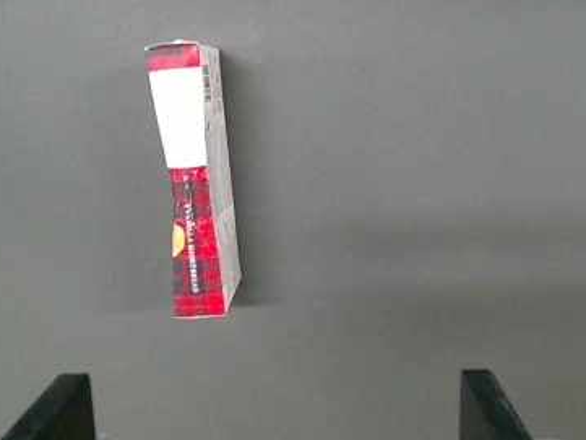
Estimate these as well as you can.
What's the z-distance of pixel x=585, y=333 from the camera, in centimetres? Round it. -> About 56cm
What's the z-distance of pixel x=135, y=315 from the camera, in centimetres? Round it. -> About 57cm
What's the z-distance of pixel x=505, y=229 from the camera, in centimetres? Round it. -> About 54cm
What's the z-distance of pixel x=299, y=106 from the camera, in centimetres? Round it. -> About 52cm
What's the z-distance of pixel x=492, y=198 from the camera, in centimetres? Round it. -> About 53cm
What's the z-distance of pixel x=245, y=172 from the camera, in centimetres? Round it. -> About 54cm
